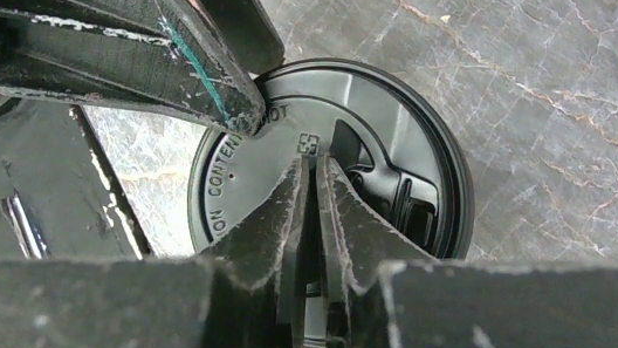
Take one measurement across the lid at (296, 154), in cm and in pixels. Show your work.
Actual size ≈ 8.4 cm
Edges: (197, 151), (466, 160)
Size in the image = √((466 - 197)² + (160 - 151)²) = 269 px
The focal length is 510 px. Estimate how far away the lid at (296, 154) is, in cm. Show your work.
Depth = focal length · actual size / size in the image = 510 · 8.4 / 269 = 15.9 cm
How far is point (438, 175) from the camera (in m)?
0.141
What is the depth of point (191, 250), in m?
0.289
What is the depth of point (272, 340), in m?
0.063
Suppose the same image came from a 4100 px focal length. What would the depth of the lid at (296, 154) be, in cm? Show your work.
Depth = focal length · actual size / size in the image = 4100 · 8.4 / 269 = 128.0 cm
